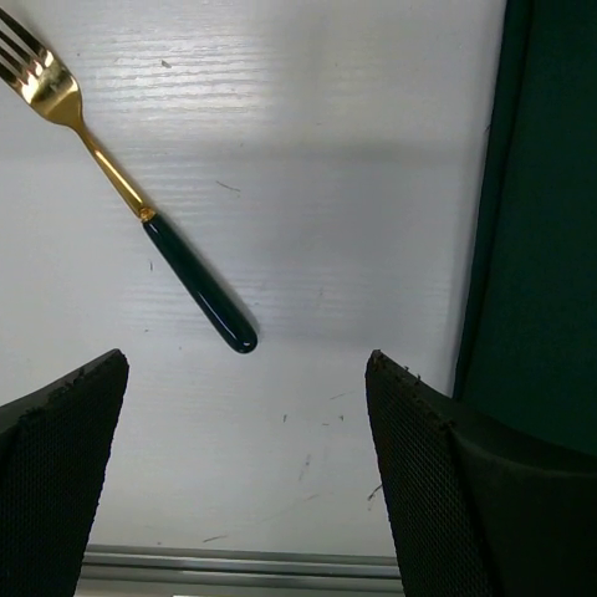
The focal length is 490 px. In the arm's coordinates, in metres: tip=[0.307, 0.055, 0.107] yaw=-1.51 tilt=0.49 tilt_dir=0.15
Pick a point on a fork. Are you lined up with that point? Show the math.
Fork: at (40, 77)
Where the gripper would land: (261, 262)
Error right in the image ≈ -0.093 m
Error up in the image ≈ 0.082 m
Image right, in the arm's axes = (cos(yaw), sin(yaw)) = (cos(-1.51), sin(-1.51)) = (0.061, -0.998)
Image up, in the arm's axes = (-sin(yaw), cos(yaw)) = (0.998, 0.061)
Move = error right × image right + error up × image up = -0.093 × (0.061, -0.998) + 0.082 × (0.998, 0.061) = (0.076, 0.098) m
New position = tip + move = (0.307, 0.055) + (0.076, 0.098) = (0.383, 0.153) m
Distance to move = √(0.076² + 0.098²) = 0.124 m
Lined up (within 0.02 m)? 0.124 ≥ 0.02, so no
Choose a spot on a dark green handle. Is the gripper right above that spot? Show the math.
Dark green handle: at (210, 297)
Where the gripper would land: (261, 262)
Error right in the image ≈ -0.024 m
Error up in the image ≈ -0.017 m
Image right, in the arm's axes = (cos(yaw), sin(yaw)) = (cos(-1.51), sin(-1.51)) = (0.061, -0.998)
Image up, in the arm's axes = (-sin(yaw), cos(yaw)) = (0.998, 0.061)
Move = error right × image right + error up × image up = -0.024 × (0.061, -0.998) + (-0.017) × (0.998, 0.061) = (-0.018, 0.023) m
New position = tip + move = (0.307, 0.055) + (-0.018, 0.023) = (0.289, 0.078) m
Distance to move = √((-0.018)² + 0.023²) = 0.029 m
Lined up (within 0.02 m)? 0.029 ≥ 0.02, so no
